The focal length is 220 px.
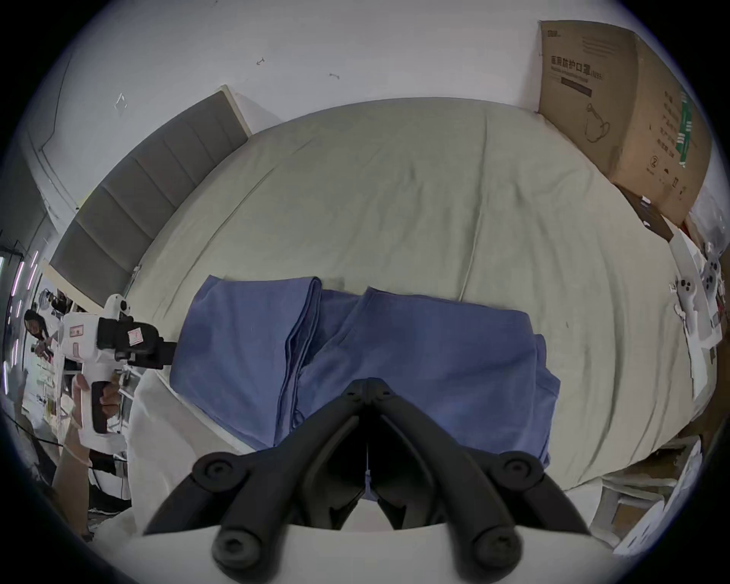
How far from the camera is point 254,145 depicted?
728 mm

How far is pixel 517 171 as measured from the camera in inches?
11.59

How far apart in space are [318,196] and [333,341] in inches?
10.63

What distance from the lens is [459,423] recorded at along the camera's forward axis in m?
0.14

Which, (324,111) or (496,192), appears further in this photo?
(324,111)

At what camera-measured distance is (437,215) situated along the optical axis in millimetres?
272

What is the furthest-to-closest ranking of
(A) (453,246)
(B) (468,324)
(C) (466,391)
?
1. (A) (453,246)
2. (B) (468,324)
3. (C) (466,391)

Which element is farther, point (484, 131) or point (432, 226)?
point (484, 131)

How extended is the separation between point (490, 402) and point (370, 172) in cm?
39.1

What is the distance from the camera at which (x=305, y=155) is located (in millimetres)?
474

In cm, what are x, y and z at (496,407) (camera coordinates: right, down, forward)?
(10.8, 9.4, 13.9)

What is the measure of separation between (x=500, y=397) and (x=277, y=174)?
0.58m

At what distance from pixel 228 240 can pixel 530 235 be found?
0.50 meters

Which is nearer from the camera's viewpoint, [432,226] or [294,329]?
[294,329]

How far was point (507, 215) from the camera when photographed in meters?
0.25

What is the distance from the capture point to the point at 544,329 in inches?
6.70

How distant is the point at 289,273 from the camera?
0.903 feet

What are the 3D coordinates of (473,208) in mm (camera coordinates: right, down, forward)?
(152, -118, 265)

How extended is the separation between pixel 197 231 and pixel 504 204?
0.65m

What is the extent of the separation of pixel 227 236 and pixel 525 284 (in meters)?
0.49

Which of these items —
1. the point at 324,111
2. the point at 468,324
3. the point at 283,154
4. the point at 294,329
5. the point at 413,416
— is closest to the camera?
the point at 413,416

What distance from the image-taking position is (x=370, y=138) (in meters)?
0.45

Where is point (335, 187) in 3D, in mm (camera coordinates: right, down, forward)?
(-52, -188, 355)
